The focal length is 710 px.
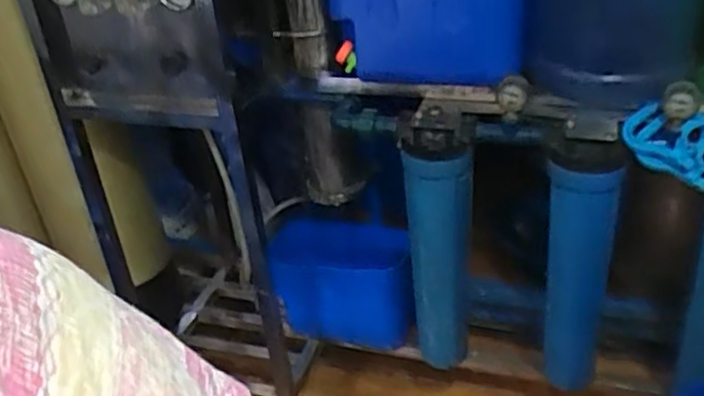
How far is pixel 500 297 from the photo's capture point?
1.68 metres

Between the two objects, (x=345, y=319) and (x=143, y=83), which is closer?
(x=143, y=83)

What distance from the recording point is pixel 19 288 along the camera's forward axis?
8.36 inches

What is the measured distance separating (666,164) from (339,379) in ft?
3.35

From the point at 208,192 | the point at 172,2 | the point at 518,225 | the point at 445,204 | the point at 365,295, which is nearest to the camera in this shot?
the point at 172,2

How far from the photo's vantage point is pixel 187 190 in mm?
2232

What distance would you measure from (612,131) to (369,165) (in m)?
0.47

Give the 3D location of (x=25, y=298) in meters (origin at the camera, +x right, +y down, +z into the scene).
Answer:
(-0.097, 0.030, 0.211)

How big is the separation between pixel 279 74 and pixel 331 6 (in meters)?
0.21

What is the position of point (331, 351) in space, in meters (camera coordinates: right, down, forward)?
(-0.055, 0.403, 1.863)

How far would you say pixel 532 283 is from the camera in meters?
1.59

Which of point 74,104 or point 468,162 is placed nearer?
point 468,162

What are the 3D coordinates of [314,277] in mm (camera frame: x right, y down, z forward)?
(-85, 179, 1602)

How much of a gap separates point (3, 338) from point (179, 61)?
3.544 feet

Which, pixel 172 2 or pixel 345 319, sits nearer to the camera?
pixel 172 2

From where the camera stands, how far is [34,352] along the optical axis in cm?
20.5

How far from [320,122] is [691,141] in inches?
26.05

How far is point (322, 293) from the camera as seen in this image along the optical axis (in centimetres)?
162.1

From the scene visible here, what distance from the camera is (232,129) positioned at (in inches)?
48.81

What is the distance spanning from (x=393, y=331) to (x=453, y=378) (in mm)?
331

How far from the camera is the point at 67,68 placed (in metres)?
1.32

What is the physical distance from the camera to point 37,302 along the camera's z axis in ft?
0.70

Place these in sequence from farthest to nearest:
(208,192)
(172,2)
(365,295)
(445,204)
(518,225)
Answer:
(208,192) > (365,295) > (518,225) > (445,204) > (172,2)
